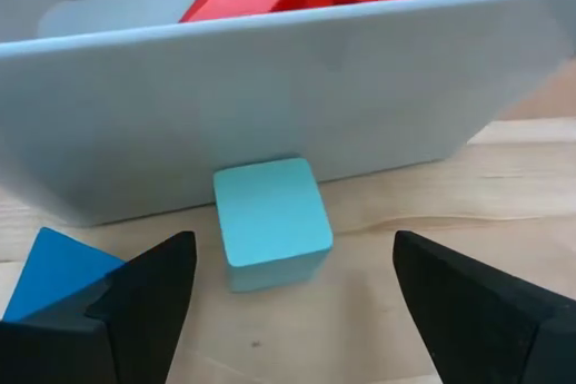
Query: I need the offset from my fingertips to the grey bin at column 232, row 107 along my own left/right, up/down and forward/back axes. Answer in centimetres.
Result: 1.6 centimetres to the left, 4.4 centimetres up and 0.8 centimetres back
